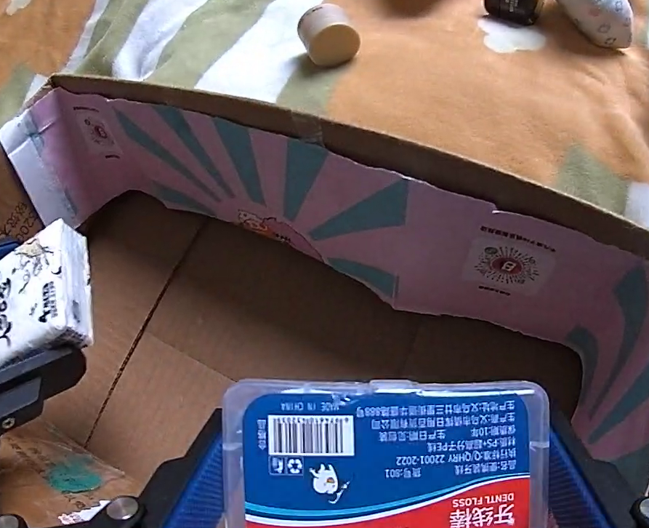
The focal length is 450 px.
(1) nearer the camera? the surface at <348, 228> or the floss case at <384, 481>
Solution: Going with the floss case at <384, 481>.
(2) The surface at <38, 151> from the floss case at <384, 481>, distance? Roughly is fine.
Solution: roughly 8 inches
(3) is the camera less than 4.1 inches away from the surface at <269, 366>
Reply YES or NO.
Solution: NO
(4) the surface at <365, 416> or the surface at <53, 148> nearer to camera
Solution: The surface at <365, 416> is in front.
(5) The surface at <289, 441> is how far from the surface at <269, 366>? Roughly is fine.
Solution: ~4 inches
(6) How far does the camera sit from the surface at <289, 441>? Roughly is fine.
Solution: I'd estimate 3 inches.
